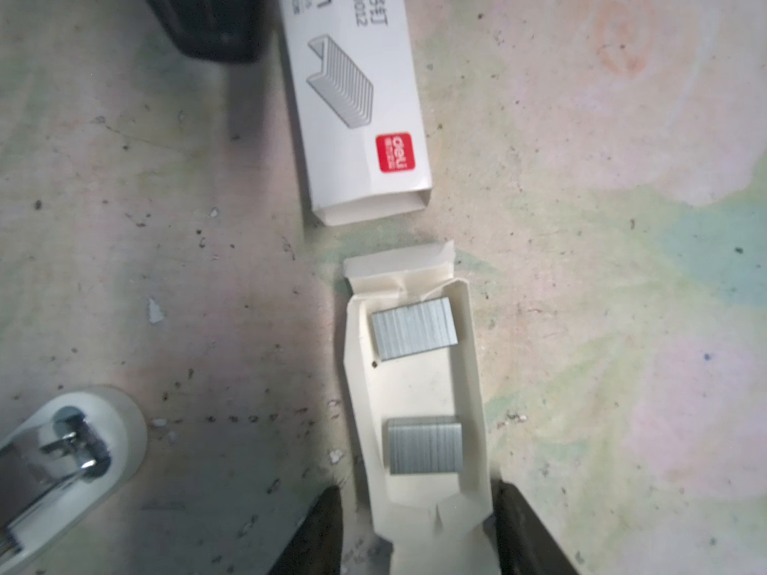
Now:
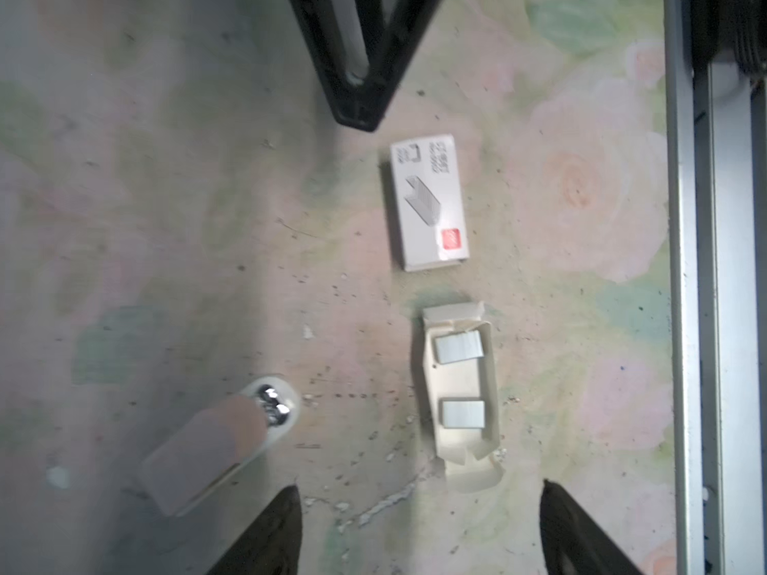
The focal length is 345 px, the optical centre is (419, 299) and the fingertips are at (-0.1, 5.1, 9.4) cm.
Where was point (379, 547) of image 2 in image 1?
out of view
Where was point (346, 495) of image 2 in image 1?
out of view
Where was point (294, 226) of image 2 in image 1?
[125, 129]
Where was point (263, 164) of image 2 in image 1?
[70, 24]
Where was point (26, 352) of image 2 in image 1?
out of view
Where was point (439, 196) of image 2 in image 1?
[369, 70]
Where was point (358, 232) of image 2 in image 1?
[235, 135]
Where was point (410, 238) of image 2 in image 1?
[317, 156]
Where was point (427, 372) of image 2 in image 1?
[358, 374]
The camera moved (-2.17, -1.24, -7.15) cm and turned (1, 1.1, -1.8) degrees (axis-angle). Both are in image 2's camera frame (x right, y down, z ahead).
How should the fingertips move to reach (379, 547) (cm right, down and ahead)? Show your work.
Same point in image 1: out of view, so can't triangulate
Depth ≈ 16.3 cm
Right of the camera ≈ -1.9 cm
Down from the camera ≈ 10.9 cm
From the fingertips = (right, down, depth) - fingertips = (-1.9, 10.9, 16.3) - (-0.1, 5.1, 9.4) = (-1.8, 5.8, 6.9) cm
Between the fingers? no
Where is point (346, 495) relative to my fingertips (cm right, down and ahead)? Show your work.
Same point in image 1: out of view, so can't triangulate
Depth ≈ 16.4 cm
Right of the camera ≈ -3.4 cm
Down from the camera ≈ 8.6 cm
From the fingertips = (right, down, depth) - fingertips = (-3.4, 8.6, 16.4) - (-0.1, 5.1, 9.4) = (-3.3, 3.5, 7.0) cm
Between the fingers? no
